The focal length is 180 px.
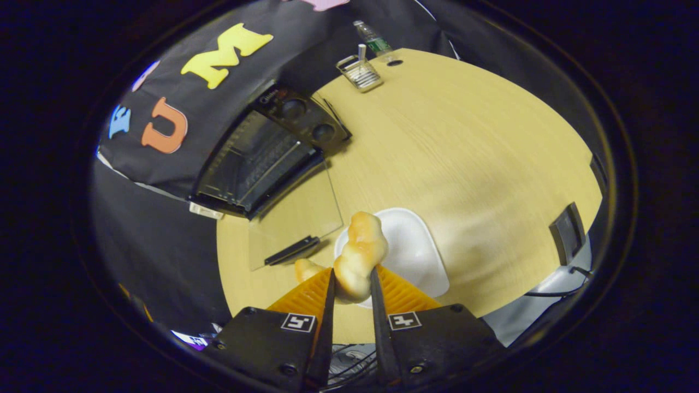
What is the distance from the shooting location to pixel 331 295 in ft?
0.307

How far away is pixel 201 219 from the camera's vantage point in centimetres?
66.6

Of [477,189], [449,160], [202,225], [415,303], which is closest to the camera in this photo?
[415,303]

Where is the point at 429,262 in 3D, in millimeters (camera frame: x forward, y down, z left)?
(187, 86, -97)

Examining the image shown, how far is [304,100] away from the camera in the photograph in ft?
0.706

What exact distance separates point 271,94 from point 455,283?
0.373 metres

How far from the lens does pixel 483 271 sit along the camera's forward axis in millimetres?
146

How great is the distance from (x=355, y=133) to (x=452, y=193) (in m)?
0.224

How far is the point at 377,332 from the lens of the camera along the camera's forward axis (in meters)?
0.060

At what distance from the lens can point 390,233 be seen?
22.7cm

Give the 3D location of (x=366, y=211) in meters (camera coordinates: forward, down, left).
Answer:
(0.259, 0.018, -0.023)

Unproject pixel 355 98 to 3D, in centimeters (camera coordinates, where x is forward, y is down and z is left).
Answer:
(36.7, -28.8, -1.2)

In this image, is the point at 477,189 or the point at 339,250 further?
the point at 339,250

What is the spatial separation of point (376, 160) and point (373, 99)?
0.190 metres

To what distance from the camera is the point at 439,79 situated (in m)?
0.250

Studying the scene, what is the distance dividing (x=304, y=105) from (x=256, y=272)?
1.483 feet

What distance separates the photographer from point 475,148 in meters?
0.191

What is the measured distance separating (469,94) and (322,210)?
377 millimetres

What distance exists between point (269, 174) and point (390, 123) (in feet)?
0.871

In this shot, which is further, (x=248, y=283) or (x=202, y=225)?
(x=202, y=225)

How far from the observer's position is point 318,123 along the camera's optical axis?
0.857ft

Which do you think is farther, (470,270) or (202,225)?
(202,225)

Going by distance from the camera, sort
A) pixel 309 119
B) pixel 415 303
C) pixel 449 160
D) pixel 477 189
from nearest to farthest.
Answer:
pixel 415 303
pixel 477 189
pixel 449 160
pixel 309 119
